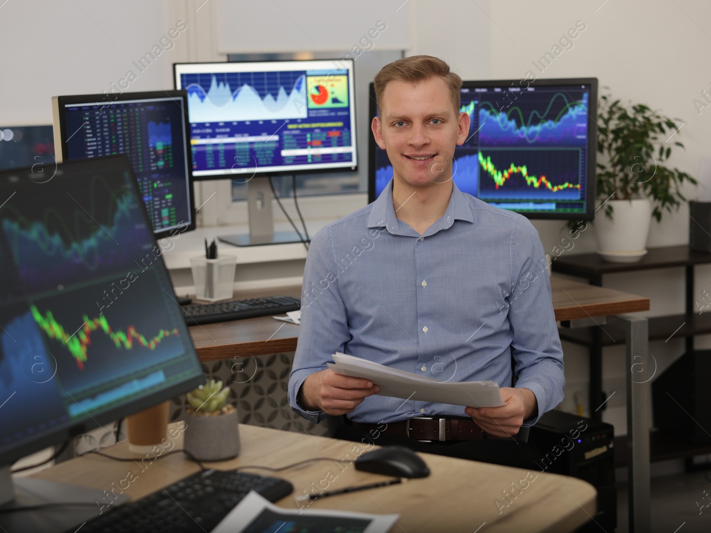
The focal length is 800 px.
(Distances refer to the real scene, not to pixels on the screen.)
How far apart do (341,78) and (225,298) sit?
84 cm

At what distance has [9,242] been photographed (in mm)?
982

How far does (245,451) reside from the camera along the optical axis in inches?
49.5

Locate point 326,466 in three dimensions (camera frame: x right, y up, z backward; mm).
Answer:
(-44, -296, -1178)

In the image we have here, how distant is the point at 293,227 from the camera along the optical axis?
112 inches

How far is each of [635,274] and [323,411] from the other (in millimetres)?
2006

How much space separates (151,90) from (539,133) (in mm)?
1307

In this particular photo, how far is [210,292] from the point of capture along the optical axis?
242cm

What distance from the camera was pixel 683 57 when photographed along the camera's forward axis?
3177 mm

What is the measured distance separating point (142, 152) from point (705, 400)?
2.20 m

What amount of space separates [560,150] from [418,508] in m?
1.80

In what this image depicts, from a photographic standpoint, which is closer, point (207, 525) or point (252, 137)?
point (207, 525)

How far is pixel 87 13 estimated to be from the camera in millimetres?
2618

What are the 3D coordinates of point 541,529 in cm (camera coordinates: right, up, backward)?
(22, -32, -96)

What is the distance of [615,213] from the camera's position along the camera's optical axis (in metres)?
2.87

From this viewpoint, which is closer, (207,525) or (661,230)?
(207,525)

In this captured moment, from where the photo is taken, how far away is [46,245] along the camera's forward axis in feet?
3.37

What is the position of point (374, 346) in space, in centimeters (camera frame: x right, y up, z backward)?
(4, -18, -175)

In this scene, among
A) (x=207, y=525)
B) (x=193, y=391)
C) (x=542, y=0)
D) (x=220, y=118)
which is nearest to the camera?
(x=207, y=525)

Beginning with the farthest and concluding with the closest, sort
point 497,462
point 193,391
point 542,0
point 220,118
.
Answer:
point 542,0 > point 220,118 > point 497,462 > point 193,391

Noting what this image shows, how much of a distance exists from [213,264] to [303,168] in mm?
493

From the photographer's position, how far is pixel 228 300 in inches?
94.5

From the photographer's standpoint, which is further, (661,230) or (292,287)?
(661,230)
